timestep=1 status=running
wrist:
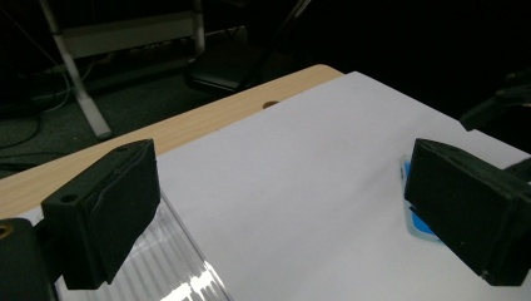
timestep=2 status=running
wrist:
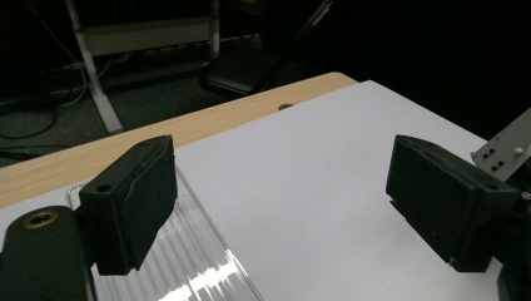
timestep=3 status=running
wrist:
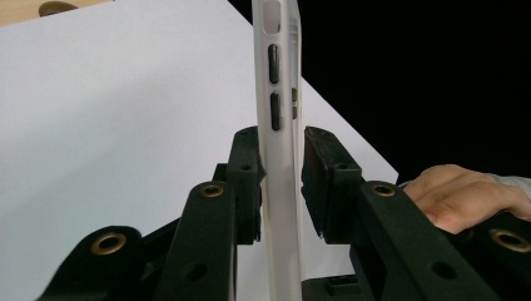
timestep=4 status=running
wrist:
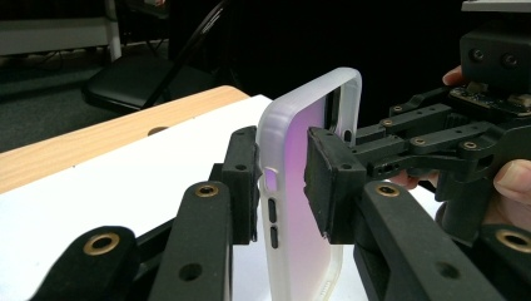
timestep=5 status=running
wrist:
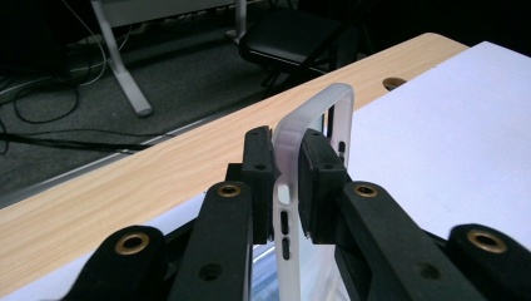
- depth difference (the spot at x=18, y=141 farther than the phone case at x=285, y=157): 1.017 metres
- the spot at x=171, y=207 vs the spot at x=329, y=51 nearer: The spot at x=171, y=207
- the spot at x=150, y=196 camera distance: 0.265 metres
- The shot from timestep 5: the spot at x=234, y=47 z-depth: 1.735 metres
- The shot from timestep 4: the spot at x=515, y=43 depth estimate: 0.135 metres
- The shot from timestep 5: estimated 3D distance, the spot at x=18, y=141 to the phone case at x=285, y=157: 1.447 metres
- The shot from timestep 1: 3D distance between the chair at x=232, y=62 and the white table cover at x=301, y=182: 0.840 metres
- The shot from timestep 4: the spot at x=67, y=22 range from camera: 1.362 metres
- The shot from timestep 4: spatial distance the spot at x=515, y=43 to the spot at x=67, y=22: 1.769 metres
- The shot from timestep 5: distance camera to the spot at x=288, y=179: 0.099 metres
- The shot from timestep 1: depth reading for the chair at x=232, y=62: 1.099 metres
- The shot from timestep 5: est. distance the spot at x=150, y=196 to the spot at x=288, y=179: 0.208 metres
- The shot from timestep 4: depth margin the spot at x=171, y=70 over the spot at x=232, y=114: 0.244 metres
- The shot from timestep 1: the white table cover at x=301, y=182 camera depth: 0.384 metres
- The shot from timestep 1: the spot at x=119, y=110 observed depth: 1.510 metres
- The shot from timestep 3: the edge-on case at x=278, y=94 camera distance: 0.090 metres
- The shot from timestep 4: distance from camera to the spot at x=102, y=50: 2.012 metres
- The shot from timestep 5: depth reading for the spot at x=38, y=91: 1.316 metres
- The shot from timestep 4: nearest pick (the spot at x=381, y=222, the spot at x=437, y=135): The spot at x=381, y=222
